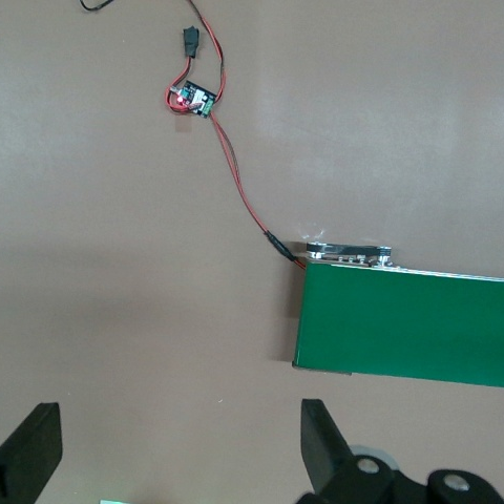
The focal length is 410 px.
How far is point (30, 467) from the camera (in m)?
0.125
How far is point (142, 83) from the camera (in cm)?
58.3
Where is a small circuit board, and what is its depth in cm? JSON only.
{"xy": [195, 97], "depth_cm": 57.2}
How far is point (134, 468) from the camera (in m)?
0.684
